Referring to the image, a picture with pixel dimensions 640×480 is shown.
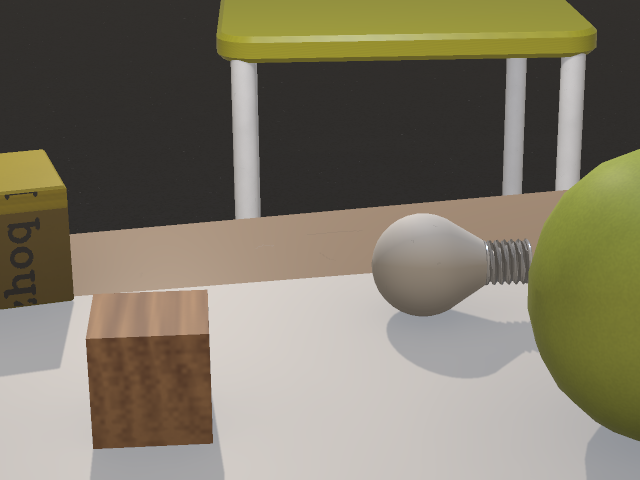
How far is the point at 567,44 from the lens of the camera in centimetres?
168.9

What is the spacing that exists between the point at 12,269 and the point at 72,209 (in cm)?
214.4

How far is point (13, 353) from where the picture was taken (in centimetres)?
42.7

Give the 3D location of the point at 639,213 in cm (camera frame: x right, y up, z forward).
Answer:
(7.3, 0.6, 33.8)

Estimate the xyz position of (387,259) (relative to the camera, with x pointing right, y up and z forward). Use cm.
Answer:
(2.0, -0.6, 43.7)

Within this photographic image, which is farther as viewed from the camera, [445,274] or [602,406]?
[445,274]

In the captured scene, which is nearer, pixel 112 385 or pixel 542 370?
pixel 112 385

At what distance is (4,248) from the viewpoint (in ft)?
1.48

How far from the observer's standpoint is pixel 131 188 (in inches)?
105.62

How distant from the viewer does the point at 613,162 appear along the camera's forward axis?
0.36 m

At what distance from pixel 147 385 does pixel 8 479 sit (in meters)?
0.04

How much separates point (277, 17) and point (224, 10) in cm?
8.2

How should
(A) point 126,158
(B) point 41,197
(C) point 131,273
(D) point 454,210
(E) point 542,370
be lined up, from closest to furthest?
(E) point 542,370, (B) point 41,197, (C) point 131,273, (D) point 454,210, (A) point 126,158

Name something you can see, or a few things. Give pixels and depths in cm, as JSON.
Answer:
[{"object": "block", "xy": [149, 369], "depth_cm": 36.5}]

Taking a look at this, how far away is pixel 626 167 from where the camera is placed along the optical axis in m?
0.35

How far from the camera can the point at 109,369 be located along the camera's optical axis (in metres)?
0.36

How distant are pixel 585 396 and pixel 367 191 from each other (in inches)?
90.67

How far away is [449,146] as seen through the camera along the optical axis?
2922mm
